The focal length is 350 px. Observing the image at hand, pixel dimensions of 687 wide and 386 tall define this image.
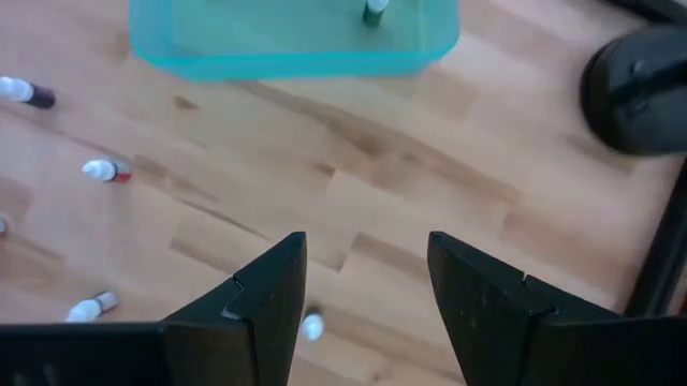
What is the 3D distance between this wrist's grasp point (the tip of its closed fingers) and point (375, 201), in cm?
22.9

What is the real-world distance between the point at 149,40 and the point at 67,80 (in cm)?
10.6

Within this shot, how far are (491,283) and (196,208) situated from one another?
0.992 ft

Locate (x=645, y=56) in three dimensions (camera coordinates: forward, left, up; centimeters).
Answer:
(32.7, -28.7, 12.7)

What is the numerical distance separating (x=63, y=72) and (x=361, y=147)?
285mm

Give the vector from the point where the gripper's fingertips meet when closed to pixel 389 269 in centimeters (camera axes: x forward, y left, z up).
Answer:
(22.6, -3.5, -5.7)

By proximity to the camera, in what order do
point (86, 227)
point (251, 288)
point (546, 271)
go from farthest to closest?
point (546, 271), point (86, 227), point (251, 288)

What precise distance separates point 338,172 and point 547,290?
27.1cm

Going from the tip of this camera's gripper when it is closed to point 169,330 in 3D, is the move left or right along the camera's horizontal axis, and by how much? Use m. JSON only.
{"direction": "left", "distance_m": 0.028}

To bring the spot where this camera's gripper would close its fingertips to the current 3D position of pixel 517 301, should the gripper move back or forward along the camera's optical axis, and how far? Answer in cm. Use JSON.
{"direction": "back", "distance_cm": 4.3}

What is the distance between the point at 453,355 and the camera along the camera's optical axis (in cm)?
33.7

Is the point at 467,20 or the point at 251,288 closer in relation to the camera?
the point at 251,288

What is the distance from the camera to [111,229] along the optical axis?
1.049ft

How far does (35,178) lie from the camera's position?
316mm

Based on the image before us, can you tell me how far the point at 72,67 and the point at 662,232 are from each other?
0.59 meters

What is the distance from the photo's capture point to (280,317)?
72 mm

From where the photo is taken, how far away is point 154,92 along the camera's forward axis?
0.33 metres

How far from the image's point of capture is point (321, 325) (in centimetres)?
30.2

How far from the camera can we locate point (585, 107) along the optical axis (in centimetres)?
34.7

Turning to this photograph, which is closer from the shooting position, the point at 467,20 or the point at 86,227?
the point at 86,227

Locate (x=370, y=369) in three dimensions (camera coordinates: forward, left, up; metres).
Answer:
(0.332, -0.028, -0.171)

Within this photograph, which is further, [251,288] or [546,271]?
[546,271]

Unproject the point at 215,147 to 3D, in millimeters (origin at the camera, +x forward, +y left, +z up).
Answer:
(328, 119, 41)

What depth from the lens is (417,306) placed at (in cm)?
33.6

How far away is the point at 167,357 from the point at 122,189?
1.121 feet

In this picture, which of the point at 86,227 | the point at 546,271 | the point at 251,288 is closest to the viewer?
the point at 251,288

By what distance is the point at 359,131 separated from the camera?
0.34 meters
